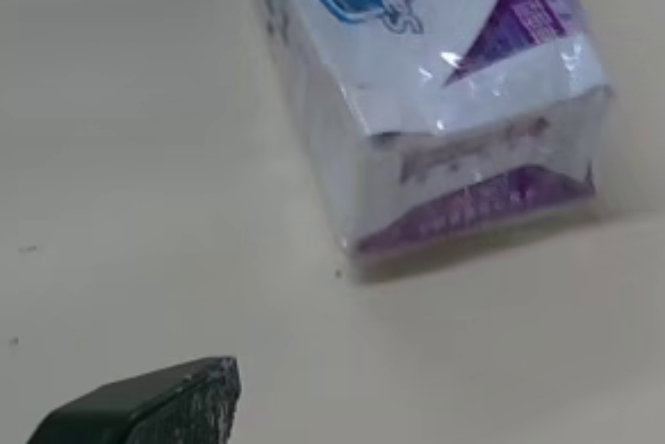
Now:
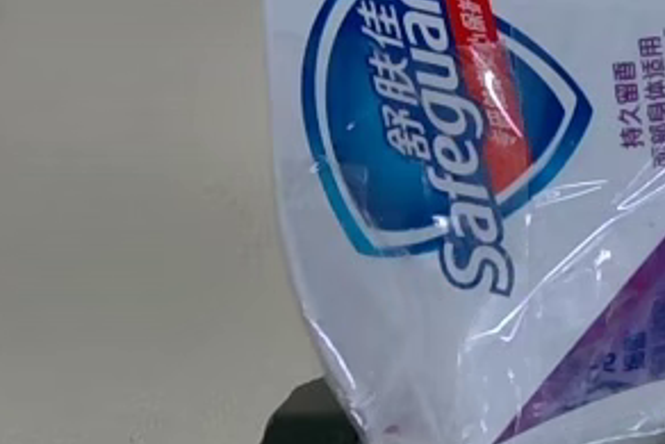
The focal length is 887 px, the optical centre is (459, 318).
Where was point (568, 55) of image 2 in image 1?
out of view
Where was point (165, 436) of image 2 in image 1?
[245, 189]
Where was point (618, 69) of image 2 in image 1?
out of view
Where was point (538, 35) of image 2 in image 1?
out of view
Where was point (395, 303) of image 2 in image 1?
[375, 40]
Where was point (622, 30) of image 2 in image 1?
out of view
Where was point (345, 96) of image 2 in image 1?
out of view
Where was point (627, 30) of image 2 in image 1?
out of view
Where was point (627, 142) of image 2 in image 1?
out of view
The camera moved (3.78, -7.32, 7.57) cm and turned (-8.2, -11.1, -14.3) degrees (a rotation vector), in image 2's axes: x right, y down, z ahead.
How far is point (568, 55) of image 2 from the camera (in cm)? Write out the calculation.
Match in image 1: out of view, so can't triangulate
Depth by eye ≈ 9.4 cm
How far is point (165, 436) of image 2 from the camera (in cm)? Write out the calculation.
Match in image 1: (245, 189)
Lens distortion: small
Without the rotation = (245, 189) rotated by (8.2, 11.1, 14.3) degrees = (470, 33)
Disparity in y = 33 − 436 = -403 px
Pixels from centre = 33 − 318 = -285 px
Depth = (focal length × move down − pixels from centre × move ahead) / disparity = (887 × (-7.32) − (-285) × 7.57) / (-403) = (-6492.84 − (-2157.45)) / (-403) = -4335.39 / (-403) = 10.8 cm
